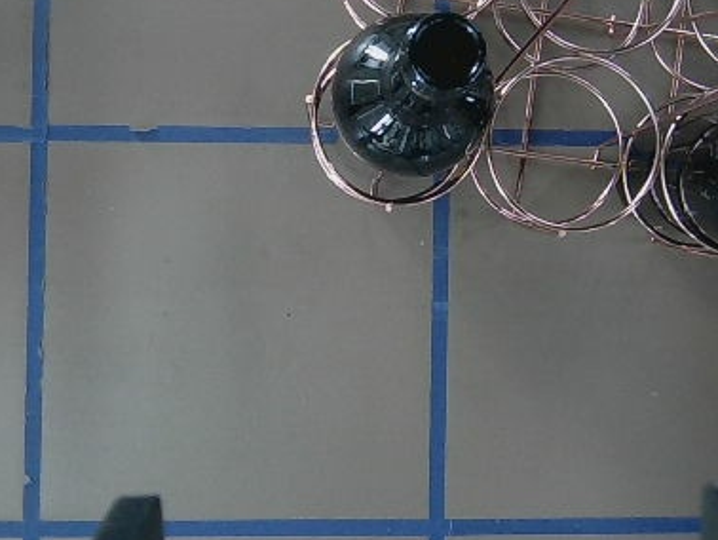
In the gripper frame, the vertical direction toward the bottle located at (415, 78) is up.
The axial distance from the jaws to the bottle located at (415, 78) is 0.134m.
